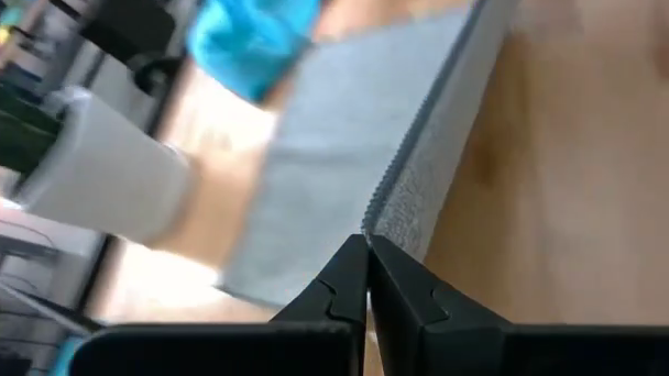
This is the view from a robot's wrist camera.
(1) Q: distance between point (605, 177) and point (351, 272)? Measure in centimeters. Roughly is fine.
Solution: 20 cm
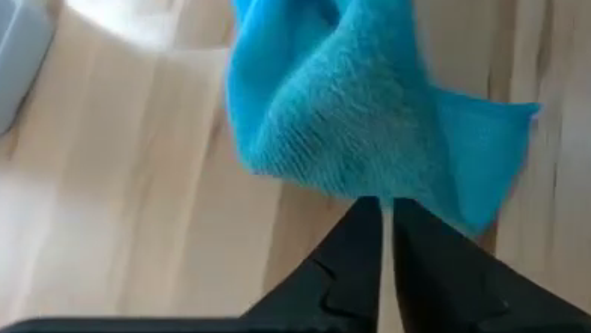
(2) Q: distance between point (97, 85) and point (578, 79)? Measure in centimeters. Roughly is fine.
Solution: 23 cm
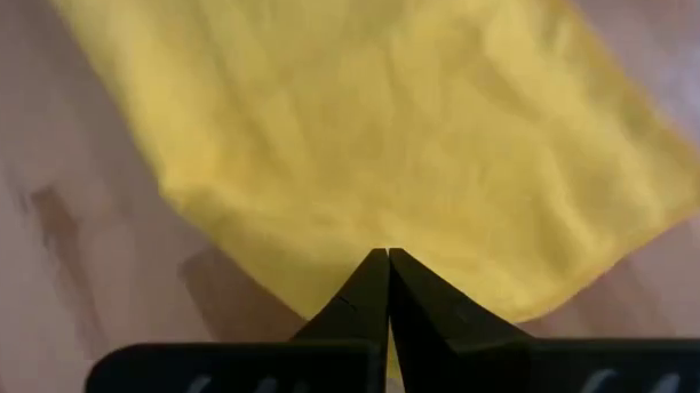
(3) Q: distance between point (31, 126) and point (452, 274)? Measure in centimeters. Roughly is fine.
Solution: 21 cm
